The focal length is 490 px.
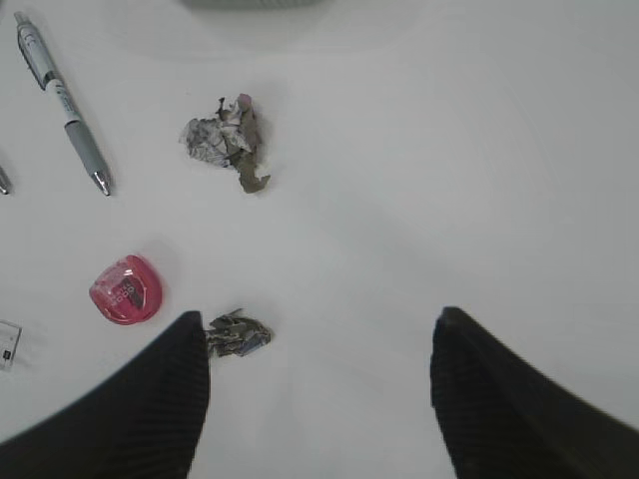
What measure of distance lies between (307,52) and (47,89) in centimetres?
18.0

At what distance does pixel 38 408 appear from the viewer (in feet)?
1.070

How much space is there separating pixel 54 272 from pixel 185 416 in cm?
28.0

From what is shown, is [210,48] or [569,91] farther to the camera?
[210,48]

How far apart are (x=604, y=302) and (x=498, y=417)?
0.847 feet

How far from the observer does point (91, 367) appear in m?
0.325

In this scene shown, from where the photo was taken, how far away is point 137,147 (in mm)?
335

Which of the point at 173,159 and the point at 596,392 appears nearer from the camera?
the point at 596,392

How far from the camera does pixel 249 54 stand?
33.2 centimetres

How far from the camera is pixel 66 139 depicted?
340mm

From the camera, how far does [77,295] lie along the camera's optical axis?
330mm

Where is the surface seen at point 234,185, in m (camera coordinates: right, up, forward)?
(-0.058, 0.024, 0.325)

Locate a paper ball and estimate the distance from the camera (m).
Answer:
(237, 334), 0.299 m

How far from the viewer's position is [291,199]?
1.050ft

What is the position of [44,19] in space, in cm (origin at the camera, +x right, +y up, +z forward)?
(-19.7, 14.3, 35.1)

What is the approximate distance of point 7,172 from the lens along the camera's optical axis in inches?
13.48

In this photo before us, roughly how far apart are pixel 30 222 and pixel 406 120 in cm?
26.3
